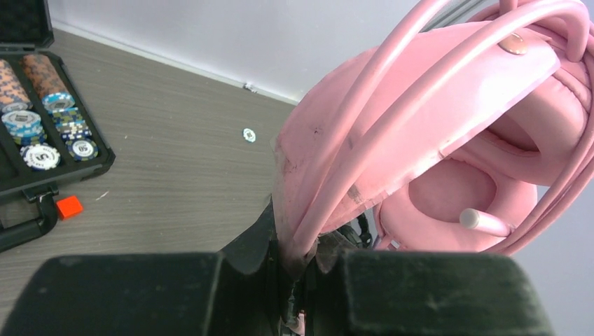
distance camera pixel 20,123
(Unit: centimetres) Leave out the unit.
40.7
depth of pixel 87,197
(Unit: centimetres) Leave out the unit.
47.9
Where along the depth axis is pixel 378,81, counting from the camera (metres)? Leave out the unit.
0.091
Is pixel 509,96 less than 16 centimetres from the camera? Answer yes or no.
Yes
